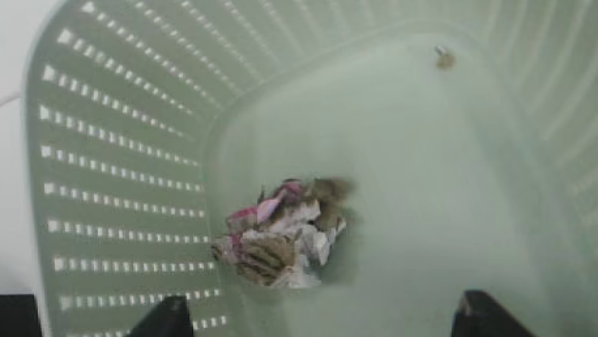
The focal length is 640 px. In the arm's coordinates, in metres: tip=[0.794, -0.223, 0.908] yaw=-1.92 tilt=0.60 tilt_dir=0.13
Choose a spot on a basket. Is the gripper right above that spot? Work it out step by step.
Basket: at (413, 45)
Going straight down, the gripper lands at: (408, 276)
Error right in the picture ≈ 0.003 m
Error up in the picture ≈ 0.088 m
Picture right, in the arm's axes = (cos(yaw), sin(yaw)) = (cos(-1.92), sin(-1.92)) = (-0.342, -0.940)
Picture up, in the arm's axes = (-sin(yaw), cos(yaw)) = (0.940, -0.342)
Move = error right × picture right + error up × picture up = 0.003 × (-0.342, -0.940) + 0.088 × (0.940, -0.342) = (0.082, -0.033) m
New position = tip + move = (0.794, -0.223) + (0.082, -0.033) = (0.876, -0.256) m
Distance to move = √(0.082² + (-0.033)²) = 0.088 m
Lined up (within 0.02 m)? 0.088 ≥ 0.02, so no
